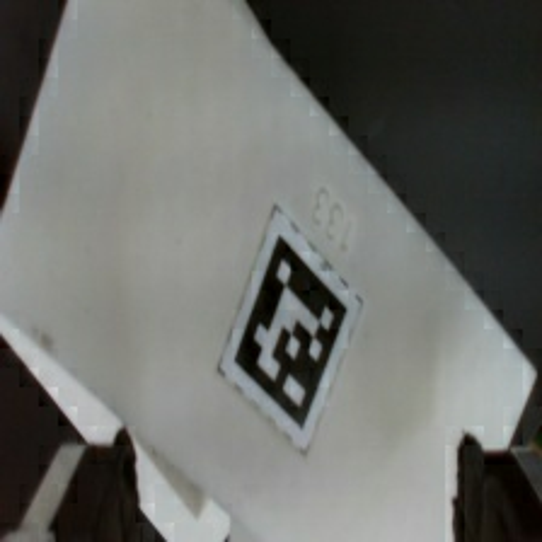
- distance camera the point at (209, 206)
- 3.4 in
- The point at (42, 218) or the point at (489, 260), which one's closer?
- the point at (42, 218)
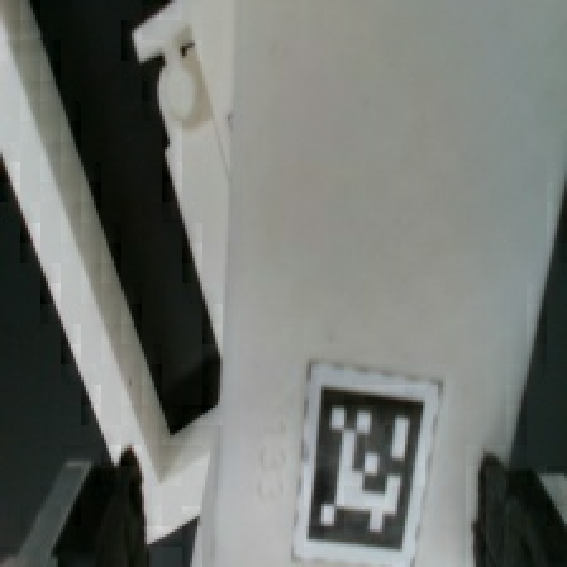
- distance camera the point at (51, 173)
- 8.2 in
- The point at (69, 482) or the point at (112, 246), which one's closer?
- the point at (69, 482)
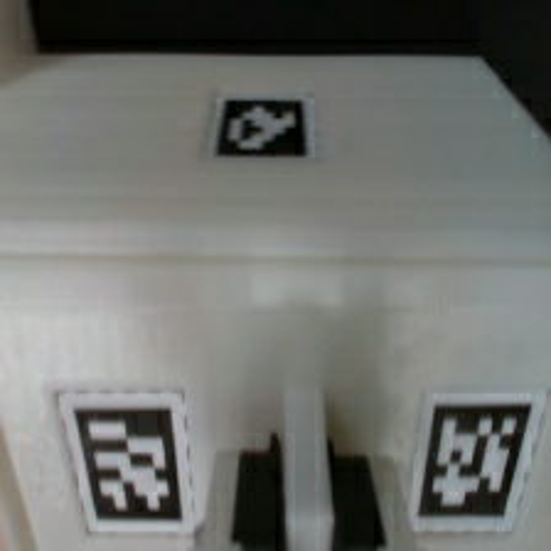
- distance camera the point at (313, 23)
- 4.5 in
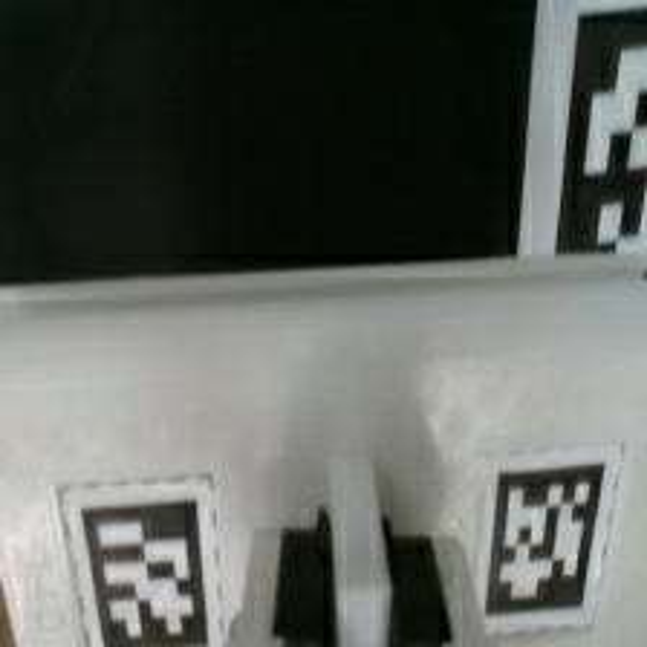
- distance camera the point at (506, 30)
- 4.4 in
